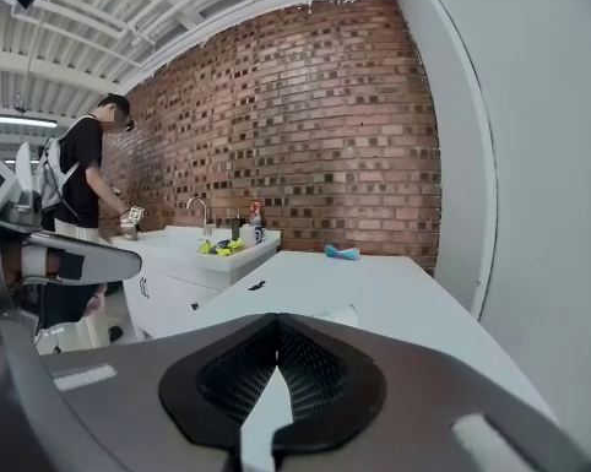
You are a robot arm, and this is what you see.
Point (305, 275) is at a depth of 598 mm.
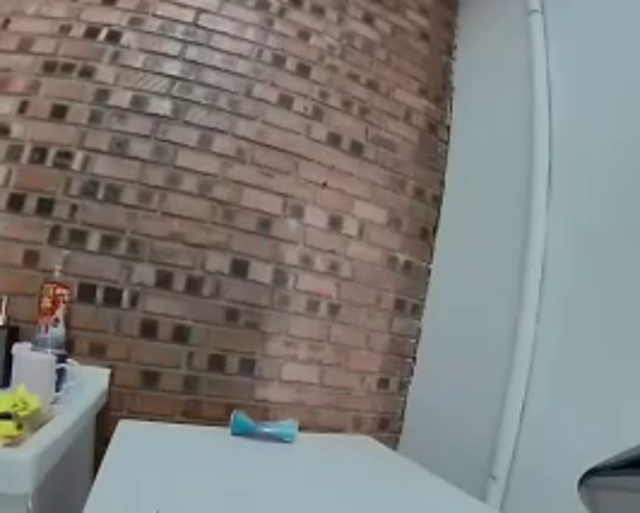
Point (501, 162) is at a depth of 955 mm.
